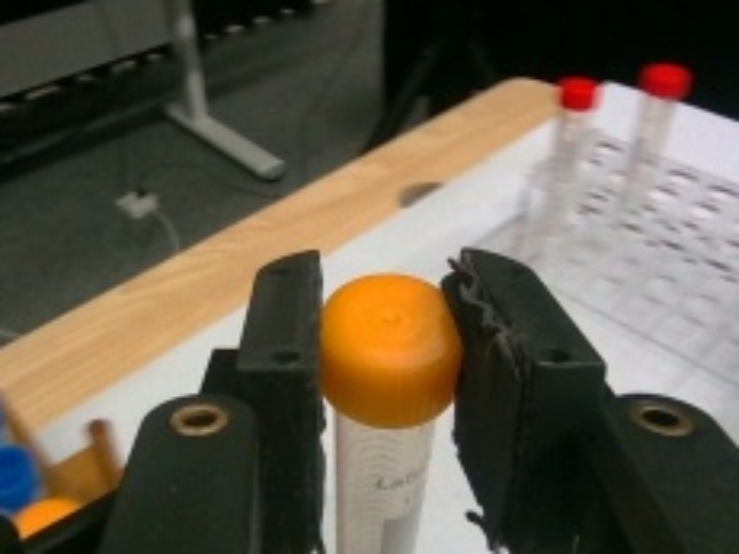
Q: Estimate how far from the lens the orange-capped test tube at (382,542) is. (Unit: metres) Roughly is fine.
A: 0.12
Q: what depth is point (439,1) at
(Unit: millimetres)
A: 1513
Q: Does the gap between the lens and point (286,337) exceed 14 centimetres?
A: No
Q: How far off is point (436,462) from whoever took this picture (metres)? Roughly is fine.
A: 0.34
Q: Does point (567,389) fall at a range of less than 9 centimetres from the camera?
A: Yes
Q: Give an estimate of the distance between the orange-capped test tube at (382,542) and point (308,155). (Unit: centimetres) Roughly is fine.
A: 169
